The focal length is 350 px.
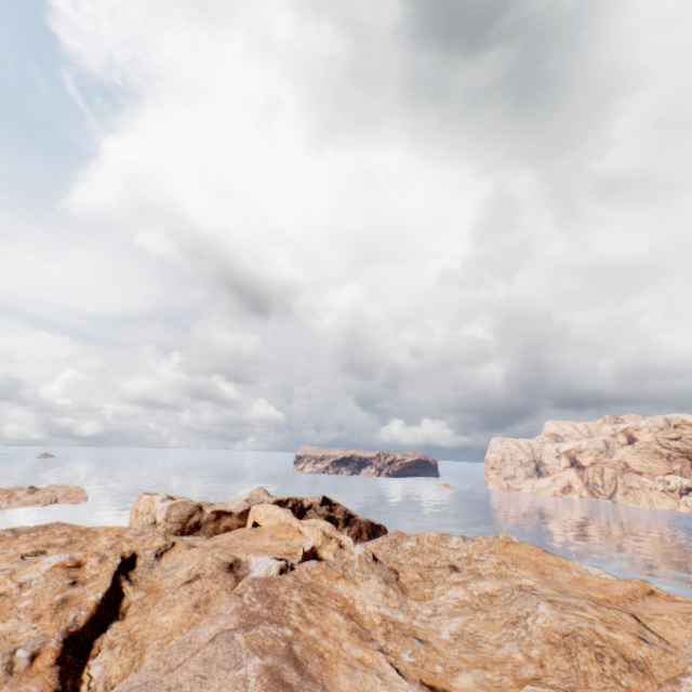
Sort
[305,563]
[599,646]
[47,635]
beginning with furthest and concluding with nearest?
[305,563], [47,635], [599,646]

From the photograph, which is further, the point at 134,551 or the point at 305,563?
the point at 134,551

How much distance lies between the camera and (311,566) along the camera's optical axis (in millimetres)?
31453

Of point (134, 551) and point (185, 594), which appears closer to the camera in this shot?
point (185, 594)

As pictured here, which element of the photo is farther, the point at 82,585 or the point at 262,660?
the point at 82,585

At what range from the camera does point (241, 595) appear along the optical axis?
23672 millimetres

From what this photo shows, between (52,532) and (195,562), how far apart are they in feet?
111

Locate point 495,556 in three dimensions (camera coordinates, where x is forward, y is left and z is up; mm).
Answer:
(34438, -14905, -20932)

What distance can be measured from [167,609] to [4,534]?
37.2m

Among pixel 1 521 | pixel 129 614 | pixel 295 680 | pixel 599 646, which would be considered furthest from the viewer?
pixel 1 521

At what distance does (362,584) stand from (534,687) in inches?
617

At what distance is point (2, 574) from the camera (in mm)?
28156

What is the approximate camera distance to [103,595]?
85.5 ft

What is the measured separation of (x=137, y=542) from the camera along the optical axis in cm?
3638

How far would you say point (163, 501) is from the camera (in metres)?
61.2

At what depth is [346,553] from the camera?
32.2 m

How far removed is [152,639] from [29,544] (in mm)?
34991

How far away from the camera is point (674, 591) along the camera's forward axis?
192 ft

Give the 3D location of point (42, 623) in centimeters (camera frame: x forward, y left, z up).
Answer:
(2216, 1942, -1776)

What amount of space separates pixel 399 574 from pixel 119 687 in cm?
2205

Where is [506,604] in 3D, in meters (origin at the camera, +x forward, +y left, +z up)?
(25.12, -11.66, -18.80)

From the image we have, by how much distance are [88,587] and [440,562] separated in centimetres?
3311

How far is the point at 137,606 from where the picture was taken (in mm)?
27234
